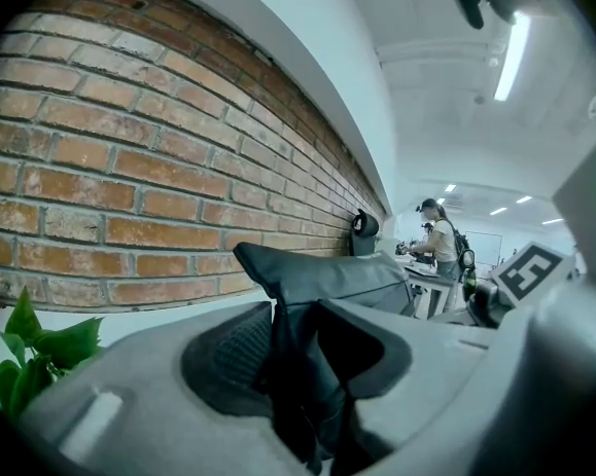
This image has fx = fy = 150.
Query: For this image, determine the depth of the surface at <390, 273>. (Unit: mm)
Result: 194 mm
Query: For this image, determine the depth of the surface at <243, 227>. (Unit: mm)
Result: 382 mm
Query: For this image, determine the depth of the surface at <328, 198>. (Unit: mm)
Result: 714 mm
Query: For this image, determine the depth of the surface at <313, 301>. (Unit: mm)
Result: 105 mm
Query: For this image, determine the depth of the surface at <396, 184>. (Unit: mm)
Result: 2167 mm
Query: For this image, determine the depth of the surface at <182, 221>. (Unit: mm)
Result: 262 mm
